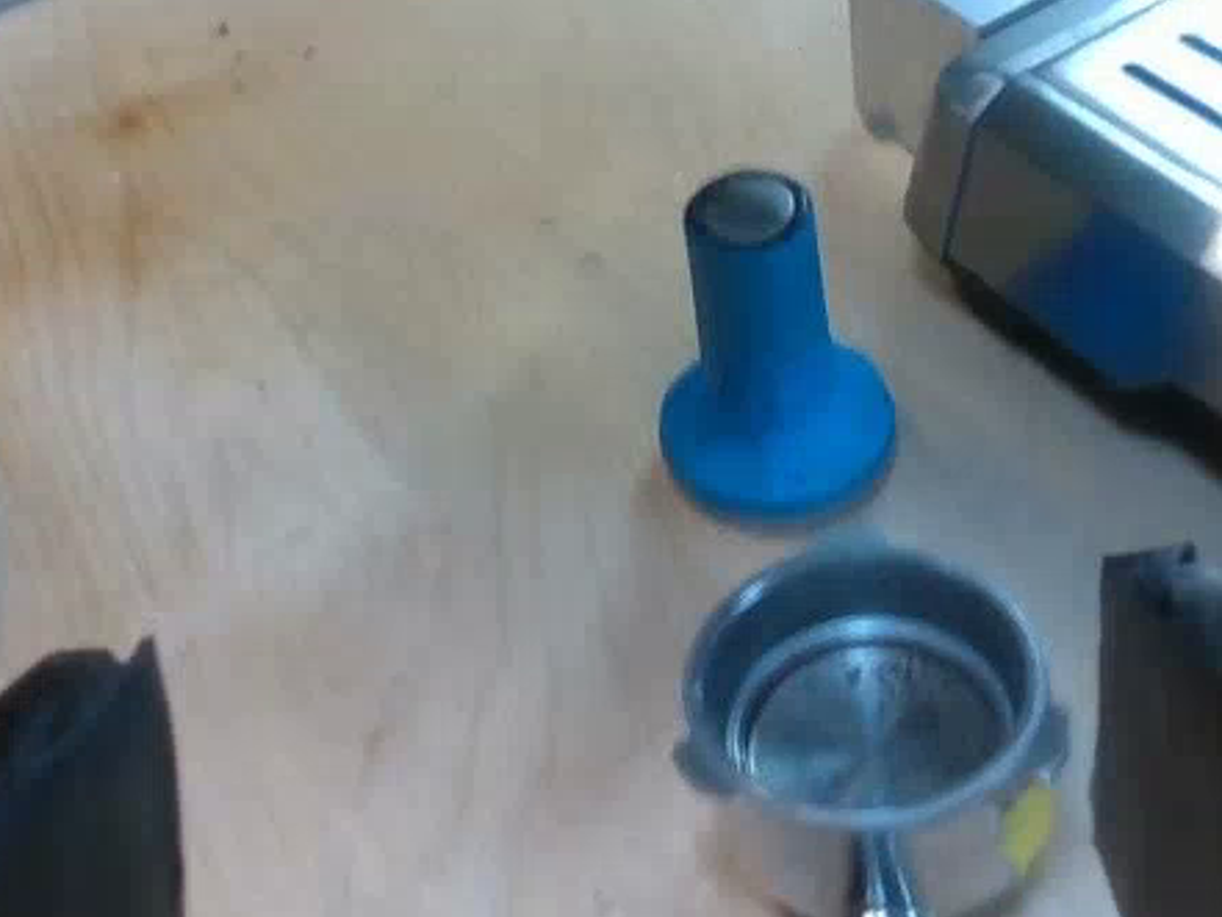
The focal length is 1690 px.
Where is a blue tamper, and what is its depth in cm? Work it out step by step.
Location: (780, 422)
Edge pixels: (777, 175), (777, 519)
Apparent span = 519 - 175 = 344 px
Actual span: about 7.1 cm
Depth = focal length * actual span / apparent span = 1690 * 7.1 / 344 = 34.9 cm
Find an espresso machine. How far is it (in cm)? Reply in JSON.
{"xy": [1167, 56], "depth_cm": 35.4}
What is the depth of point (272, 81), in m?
0.511
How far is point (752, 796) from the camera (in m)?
0.270
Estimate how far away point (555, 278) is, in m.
0.424
